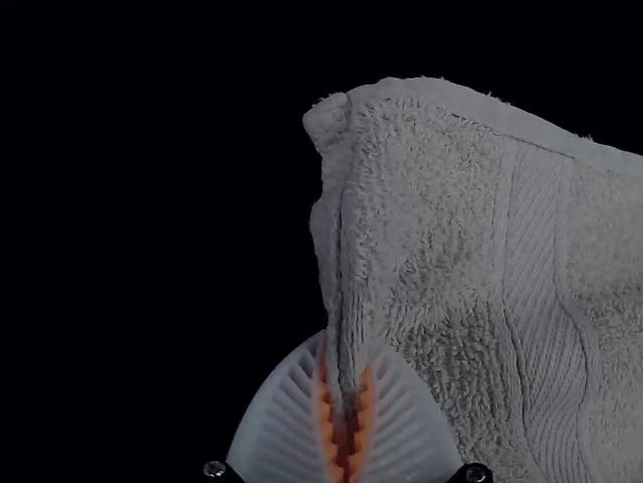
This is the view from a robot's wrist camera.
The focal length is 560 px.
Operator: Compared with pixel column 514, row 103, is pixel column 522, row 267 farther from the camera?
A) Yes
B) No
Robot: B)
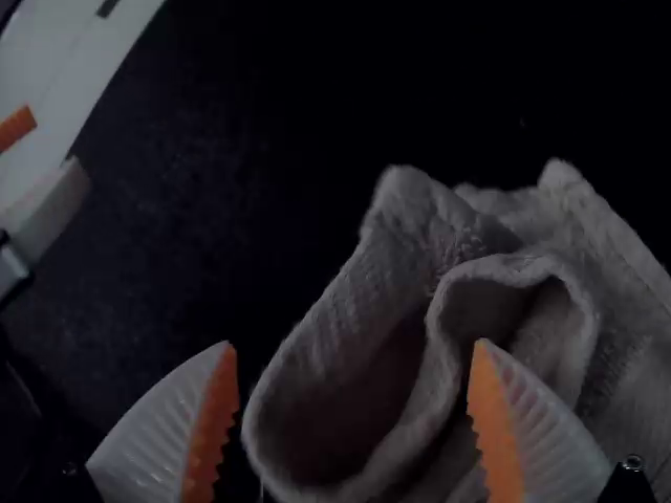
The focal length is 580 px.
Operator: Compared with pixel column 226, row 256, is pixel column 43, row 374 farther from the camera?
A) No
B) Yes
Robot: B)
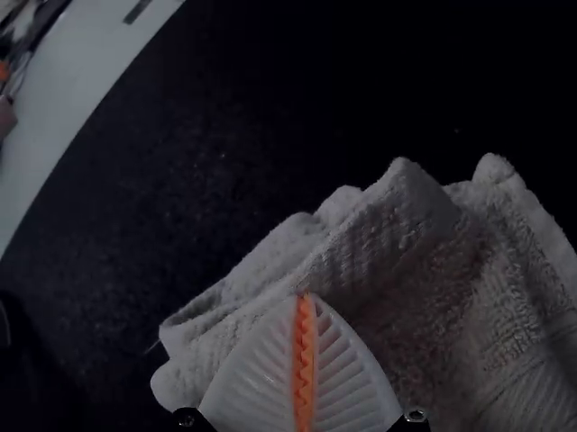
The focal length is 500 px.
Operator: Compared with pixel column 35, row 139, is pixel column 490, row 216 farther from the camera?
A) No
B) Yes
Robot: A)
